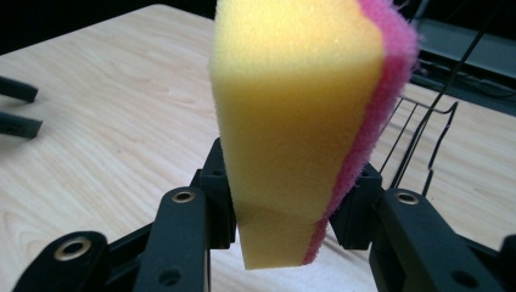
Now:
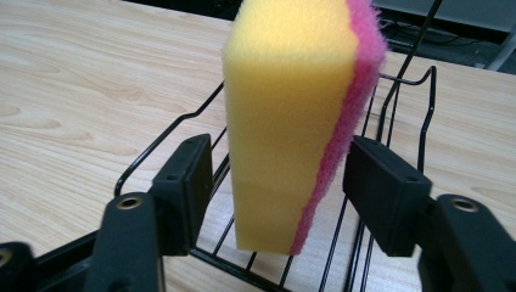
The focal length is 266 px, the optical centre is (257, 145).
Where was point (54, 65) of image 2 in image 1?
[186, 64]
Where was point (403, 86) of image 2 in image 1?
[437, 117]
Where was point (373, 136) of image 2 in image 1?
[406, 145]
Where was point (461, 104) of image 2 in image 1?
[482, 135]
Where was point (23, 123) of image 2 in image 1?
[171, 97]
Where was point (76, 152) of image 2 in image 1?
[205, 120]
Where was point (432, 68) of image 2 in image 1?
[455, 102]
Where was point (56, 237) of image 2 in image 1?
[198, 163]
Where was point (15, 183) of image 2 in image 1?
[171, 130]
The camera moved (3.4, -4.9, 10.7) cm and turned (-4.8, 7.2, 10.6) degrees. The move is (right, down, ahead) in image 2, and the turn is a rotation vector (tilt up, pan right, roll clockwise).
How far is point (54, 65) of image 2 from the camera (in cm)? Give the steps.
Match in image 1: (186, 64)
Lens distortion: small
With the camera's turn undone = (186, 64) rotated by (4.8, -7.2, -10.6) degrees = (129, 54)
Parallax in x = 129 - 54 = 75 px
Pixels from centre = 129 - 257 = -128 px
Depth = (focal length * move right - pixels from centre * move ahead) / parallax = (266 * 3.4 - (-128) * 10.7) / 75 = (904.4 - (-1369.6)) / 75 = 2274 / 75 = 30.3 cm
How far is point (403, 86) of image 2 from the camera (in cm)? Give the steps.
Match in image 1: (437, 117)
Lens distortion: small
With the camera's turn undone = (437, 117) rotated by (4.8, -7.2, -10.6) degrees = (385, 69)
Parallax in x = 385 - 403 = -18 px
Pixels from centre = 385 - 257 = 128 px
Depth = (focal length * move right - pixels from centre * move ahead) / parallax = (266 * 3.4 - 128 * 10.7) / (-18) = (904.4 - 1369.6) / (-18) = -465.2 / (-18) = 25.8 cm
